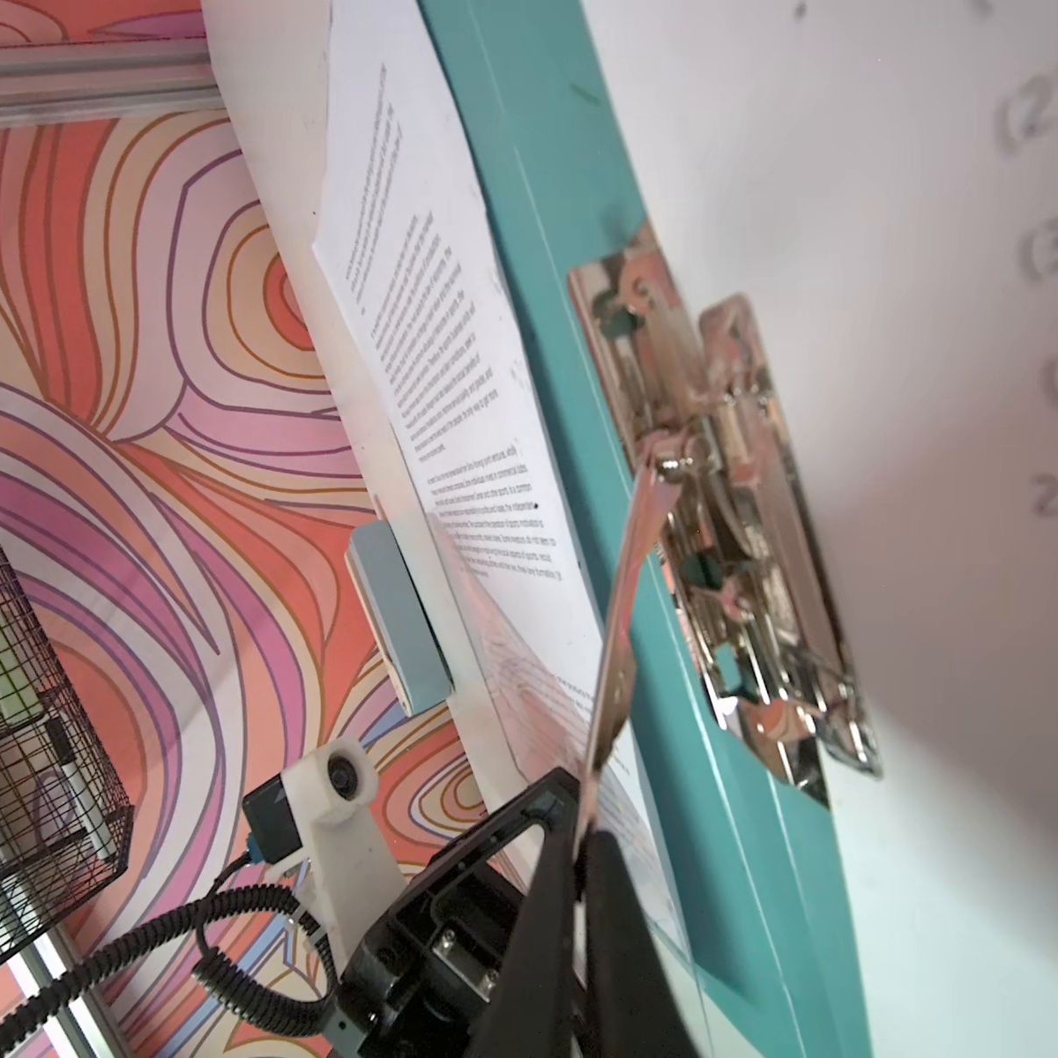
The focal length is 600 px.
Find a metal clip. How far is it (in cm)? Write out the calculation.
Position in the image: (689, 387)
Edge pixels: (637, 234), (825, 789)
Size in pixels = sqrt((825 - 637)^2 + (789 - 234)^2) = 586 px
True size ≈ 9.0 cm
Depth = focal length * true size / size in pixels = 600 * 9.0 / 586 = 9.2 cm
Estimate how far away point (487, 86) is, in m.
0.12
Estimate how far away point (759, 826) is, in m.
0.13
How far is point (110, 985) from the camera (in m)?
0.53
